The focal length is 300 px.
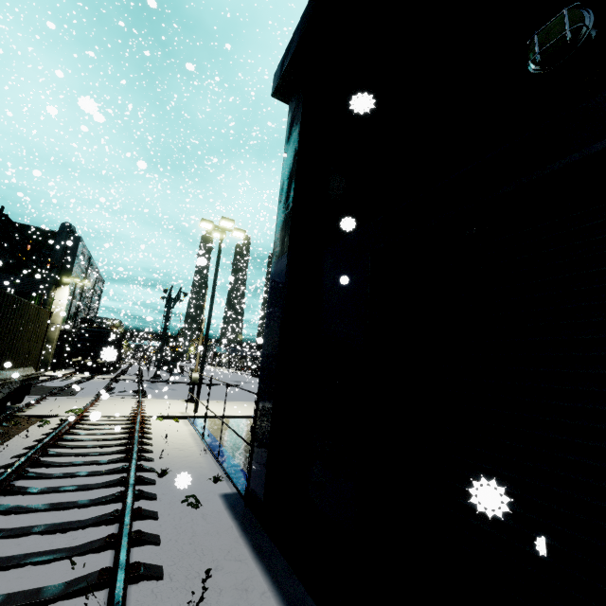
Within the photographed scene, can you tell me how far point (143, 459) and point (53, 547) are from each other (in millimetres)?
3621

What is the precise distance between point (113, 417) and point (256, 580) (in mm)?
11253

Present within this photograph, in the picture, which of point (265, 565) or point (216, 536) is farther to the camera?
point (216, 536)

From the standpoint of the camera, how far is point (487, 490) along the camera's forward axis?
5.28ft

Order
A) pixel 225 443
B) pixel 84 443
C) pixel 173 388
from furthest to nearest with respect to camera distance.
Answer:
1. pixel 173 388
2. pixel 225 443
3. pixel 84 443

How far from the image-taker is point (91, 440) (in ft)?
29.4

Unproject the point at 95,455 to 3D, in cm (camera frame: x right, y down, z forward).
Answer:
(-533, 392, 777)

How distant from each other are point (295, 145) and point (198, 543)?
25.6 ft

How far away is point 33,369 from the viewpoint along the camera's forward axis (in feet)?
40.5

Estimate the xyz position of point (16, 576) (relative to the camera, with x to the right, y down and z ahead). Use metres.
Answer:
(-3.32, 3.16, 3.51)

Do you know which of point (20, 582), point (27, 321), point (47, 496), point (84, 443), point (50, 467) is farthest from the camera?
point (27, 321)

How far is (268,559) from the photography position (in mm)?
4367

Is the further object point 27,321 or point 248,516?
point 27,321

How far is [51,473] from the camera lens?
20.8 ft

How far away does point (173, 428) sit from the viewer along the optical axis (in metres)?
11.9

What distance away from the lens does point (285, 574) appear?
160 inches

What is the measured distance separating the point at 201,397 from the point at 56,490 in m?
18.4

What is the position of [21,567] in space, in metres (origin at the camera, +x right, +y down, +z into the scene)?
(-3.40, 3.20, 3.66)

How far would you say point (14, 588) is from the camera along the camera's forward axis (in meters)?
3.32

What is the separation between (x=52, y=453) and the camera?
743 cm

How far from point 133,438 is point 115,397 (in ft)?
36.4

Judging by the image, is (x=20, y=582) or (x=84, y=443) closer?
(x=20, y=582)

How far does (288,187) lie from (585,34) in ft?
17.2
